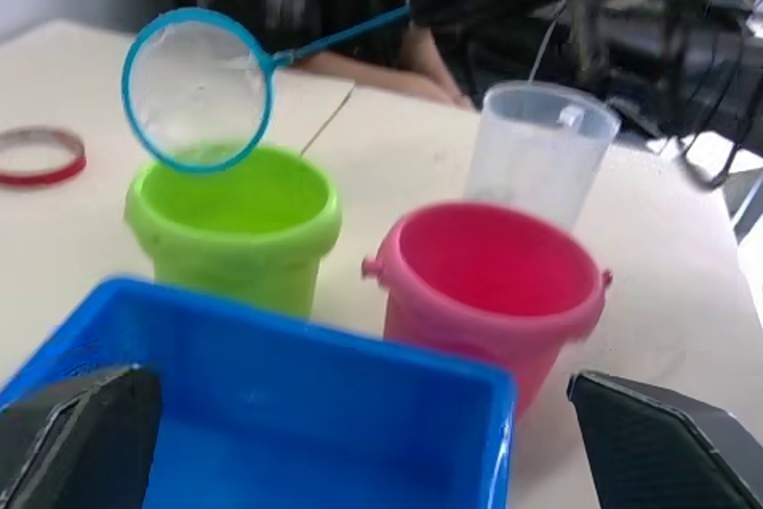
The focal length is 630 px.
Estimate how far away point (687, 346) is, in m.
0.44
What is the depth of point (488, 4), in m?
0.33
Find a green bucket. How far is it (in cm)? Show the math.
Location: (227, 250)
Opposite edges: (130, 191), (333, 244)
Apparent size = sqrt((333 - 130)^2 + (244 - 191)^2) = 210 px
Physical size: about 11.0 cm
Distance from the camera = focal length * physical size / apparent size = 630 * 11.0 / 210 = 33.0 cm
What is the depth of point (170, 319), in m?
0.30
